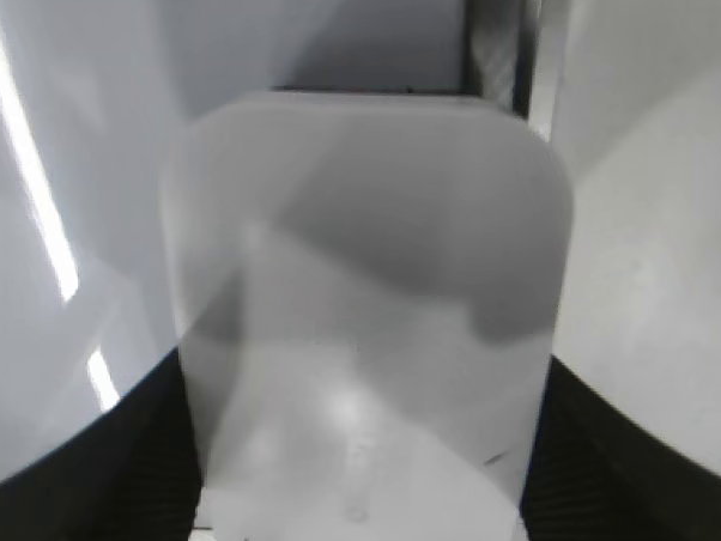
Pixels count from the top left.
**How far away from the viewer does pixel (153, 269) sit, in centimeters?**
Somewhere near 14.0 centimeters.

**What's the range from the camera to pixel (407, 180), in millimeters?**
About 83 millimeters.

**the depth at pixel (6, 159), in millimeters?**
It's about 126 millimeters away.

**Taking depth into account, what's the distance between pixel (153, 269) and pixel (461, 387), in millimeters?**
81 millimeters

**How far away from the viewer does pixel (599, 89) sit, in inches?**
That's 4.6 inches.

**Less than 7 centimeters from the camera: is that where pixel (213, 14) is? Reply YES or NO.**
NO

